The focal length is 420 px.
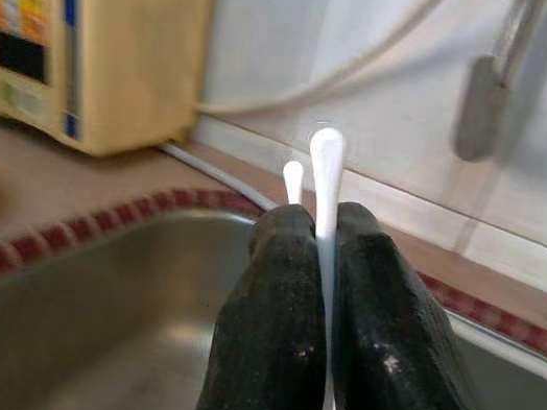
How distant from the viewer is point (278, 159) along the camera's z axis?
435mm

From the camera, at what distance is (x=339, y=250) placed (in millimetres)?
74

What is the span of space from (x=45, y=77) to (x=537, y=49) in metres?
0.375

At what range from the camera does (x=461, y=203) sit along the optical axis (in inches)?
14.15

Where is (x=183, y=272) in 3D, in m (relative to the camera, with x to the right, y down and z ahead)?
(-0.080, 0.060, 0.370)

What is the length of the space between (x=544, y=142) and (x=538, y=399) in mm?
186

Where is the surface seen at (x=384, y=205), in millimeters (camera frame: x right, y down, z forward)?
(105, 0, 392)

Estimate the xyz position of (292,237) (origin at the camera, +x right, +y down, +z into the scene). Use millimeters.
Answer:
(3, 6, 74)

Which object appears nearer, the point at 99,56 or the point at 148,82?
the point at 99,56

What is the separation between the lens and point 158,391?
1.181ft

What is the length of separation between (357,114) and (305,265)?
0.337 m

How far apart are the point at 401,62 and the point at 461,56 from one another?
0.048 meters

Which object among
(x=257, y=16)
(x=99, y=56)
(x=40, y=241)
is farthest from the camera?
(x=257, y=16)

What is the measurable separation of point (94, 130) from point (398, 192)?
0.878ft

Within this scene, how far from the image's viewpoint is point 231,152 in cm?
46.0

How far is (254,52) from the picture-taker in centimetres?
41.8

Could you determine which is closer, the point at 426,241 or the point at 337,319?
the point at 337,319

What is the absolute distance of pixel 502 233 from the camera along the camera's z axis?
0.349 m

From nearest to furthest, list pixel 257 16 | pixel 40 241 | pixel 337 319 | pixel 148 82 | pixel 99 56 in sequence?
1. pixel 337 319
2. pixel 40 241
3. pixel 99 56
4. pixel 148 82
5. pixel 257 16

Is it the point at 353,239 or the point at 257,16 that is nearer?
the point at 353,239

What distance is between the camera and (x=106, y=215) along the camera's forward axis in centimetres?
30.7

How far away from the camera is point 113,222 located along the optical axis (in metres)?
0.307

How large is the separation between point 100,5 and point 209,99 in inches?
6.85
